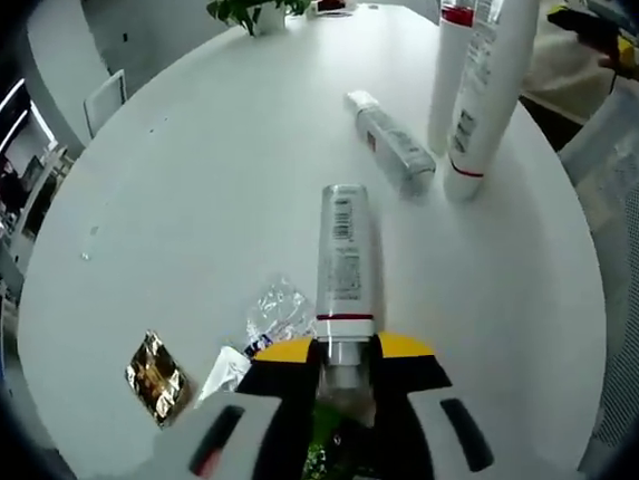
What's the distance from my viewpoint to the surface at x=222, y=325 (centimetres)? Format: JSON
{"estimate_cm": 14.1}
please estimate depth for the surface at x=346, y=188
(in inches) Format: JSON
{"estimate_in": 5.5}
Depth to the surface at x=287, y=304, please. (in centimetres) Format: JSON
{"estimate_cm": 14.2}
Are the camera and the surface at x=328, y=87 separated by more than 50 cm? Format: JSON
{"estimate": false}
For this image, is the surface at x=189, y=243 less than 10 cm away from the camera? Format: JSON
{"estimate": false}
